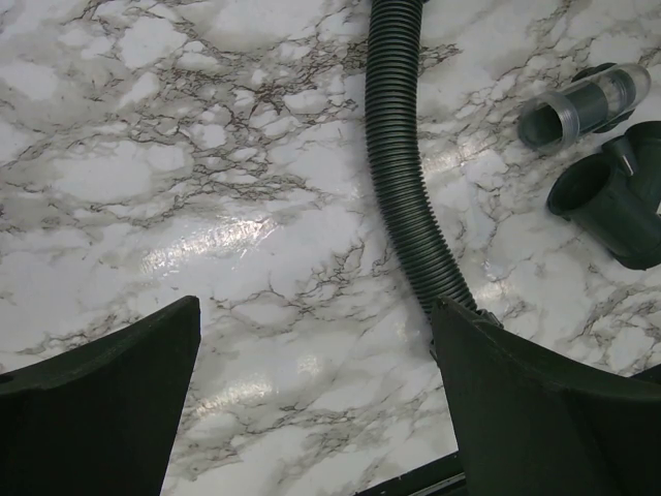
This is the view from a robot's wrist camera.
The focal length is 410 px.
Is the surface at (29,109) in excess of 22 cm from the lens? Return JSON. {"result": true}
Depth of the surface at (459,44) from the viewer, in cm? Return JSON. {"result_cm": 39.9}
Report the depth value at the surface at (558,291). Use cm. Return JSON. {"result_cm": 41.5}
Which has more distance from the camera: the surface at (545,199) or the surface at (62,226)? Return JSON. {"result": "surface at (545,199)"}
